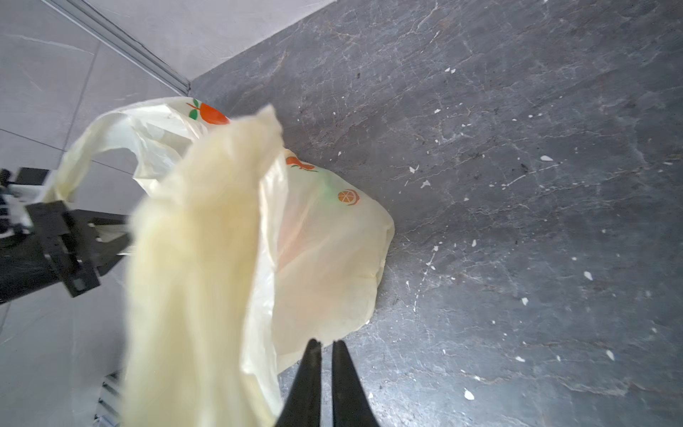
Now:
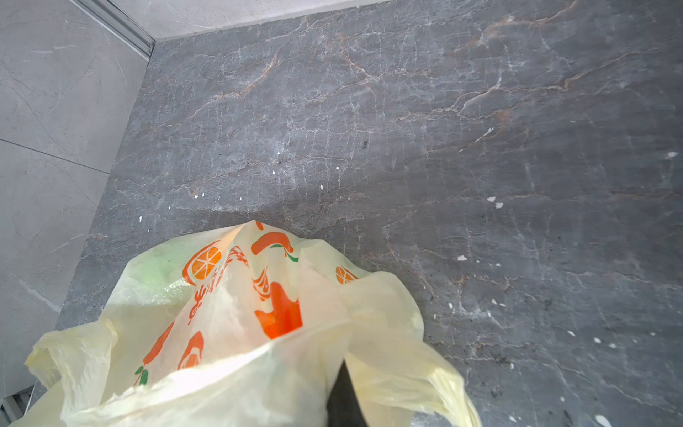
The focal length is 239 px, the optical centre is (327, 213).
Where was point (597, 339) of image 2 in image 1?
[530, 116]
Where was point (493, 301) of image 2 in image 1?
[463, 125]
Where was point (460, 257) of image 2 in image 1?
[436, 111]
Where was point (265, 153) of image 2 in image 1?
[289, 111]
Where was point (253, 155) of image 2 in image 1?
[281, 116]
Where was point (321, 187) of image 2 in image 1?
[334, 113]
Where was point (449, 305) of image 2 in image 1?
[436, 141]
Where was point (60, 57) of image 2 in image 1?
[130, 101]
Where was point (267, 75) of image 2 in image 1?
[281, 65]
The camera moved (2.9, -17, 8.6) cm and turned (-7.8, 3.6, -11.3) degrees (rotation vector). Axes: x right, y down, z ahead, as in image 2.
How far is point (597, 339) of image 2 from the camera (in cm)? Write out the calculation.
Same point in image 1: (530, 116)
Lens distortion: small, but non-square pixels can throw off triangulation
Depth by eye ≈ 16.6 cm
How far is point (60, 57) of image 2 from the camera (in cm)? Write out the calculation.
Same point in image 1: (130, 101)
Lens distortion: small, but non-square pixels can throw off triangulation
Depth by eye ≈ 44.6 cm
